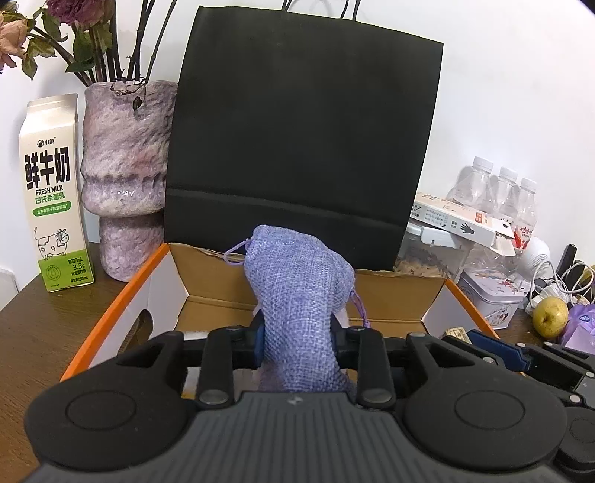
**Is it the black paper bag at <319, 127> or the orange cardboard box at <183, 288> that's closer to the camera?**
black paper bag

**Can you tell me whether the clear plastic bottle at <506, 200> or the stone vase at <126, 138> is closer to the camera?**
stone vase

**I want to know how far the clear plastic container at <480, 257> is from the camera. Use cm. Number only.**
37.1

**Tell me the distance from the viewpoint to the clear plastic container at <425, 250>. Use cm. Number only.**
30.7

